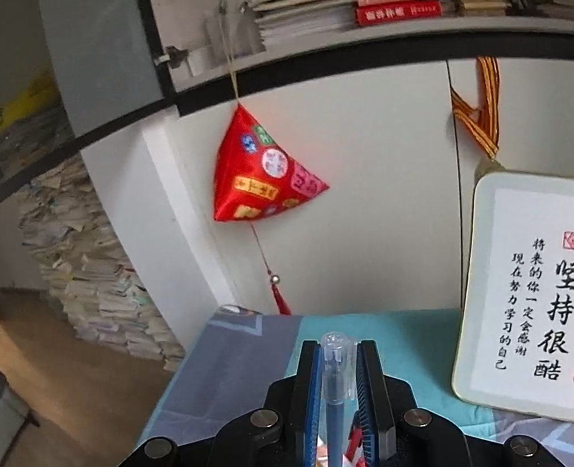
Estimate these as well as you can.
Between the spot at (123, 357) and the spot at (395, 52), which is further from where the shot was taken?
Probably the spot at (123, 357).
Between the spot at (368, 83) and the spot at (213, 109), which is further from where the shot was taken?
Probably the spot at (213, 109).
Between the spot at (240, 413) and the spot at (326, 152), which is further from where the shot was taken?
Probably the spot at (326, 152).
